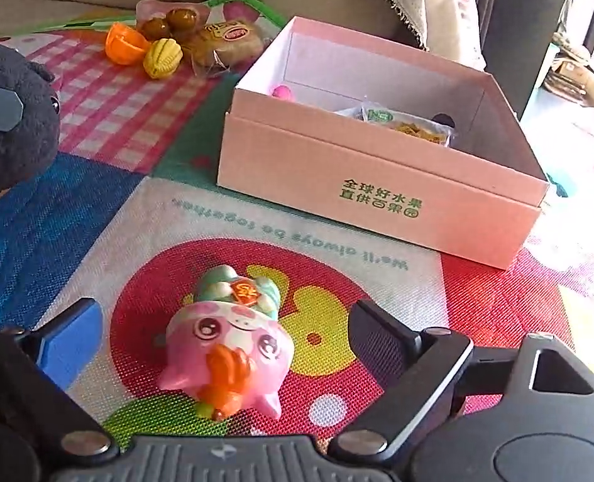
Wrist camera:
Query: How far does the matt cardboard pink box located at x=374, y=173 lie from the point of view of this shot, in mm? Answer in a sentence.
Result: Seen from the camera, the matt cardboard pink box located at x=374, y=173 lies at a depth of 261 mm.
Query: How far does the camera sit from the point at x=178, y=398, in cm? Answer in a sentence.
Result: The point at x=178, y=398 is at a depth of 17.7 cm.
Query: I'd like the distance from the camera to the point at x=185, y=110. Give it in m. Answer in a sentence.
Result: The depth of the point at x=185, y=110 is 0.355 m.
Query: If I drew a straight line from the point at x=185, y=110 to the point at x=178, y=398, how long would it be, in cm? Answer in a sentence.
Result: Taking depth into account, the point at x=185, y=110 and the point at x=178, y=398 are 24.8 cm apart.
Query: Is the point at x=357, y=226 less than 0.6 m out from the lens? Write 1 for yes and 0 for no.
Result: 1
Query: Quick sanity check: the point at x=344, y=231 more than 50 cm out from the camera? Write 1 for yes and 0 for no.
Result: 0
